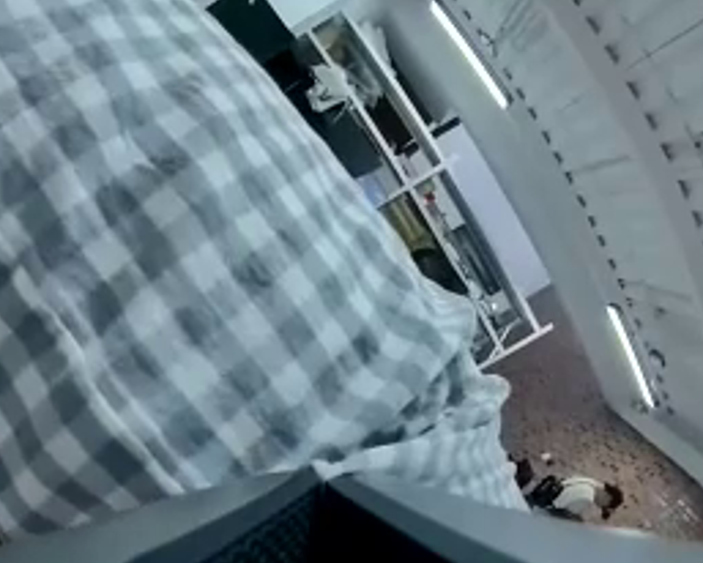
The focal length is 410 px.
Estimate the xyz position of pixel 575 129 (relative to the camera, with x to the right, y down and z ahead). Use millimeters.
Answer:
(1905, -1263, 3179)

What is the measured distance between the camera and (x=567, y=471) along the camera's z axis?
409.2cm

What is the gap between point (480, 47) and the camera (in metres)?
3.518

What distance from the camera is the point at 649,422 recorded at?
405.6 centimetres

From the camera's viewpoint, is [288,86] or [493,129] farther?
[493,129]

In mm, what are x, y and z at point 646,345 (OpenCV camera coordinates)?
(3122, 690, 3907)

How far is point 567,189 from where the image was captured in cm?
381.0

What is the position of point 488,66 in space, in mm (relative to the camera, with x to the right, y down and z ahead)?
(1148, -1759, 3123)

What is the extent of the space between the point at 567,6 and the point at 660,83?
0.802 metres

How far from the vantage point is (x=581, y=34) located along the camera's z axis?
93.85 inches

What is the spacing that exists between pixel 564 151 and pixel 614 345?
2292mm

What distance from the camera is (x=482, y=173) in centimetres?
480.6

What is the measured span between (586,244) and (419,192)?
1.794 m

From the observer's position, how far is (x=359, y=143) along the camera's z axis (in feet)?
10.748

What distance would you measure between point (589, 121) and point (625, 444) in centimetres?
341.3

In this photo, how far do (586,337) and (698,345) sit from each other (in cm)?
134.3

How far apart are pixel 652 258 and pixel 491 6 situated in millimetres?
2533

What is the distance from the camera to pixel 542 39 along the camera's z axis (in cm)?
282.2

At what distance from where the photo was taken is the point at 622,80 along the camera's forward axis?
243.9 cm
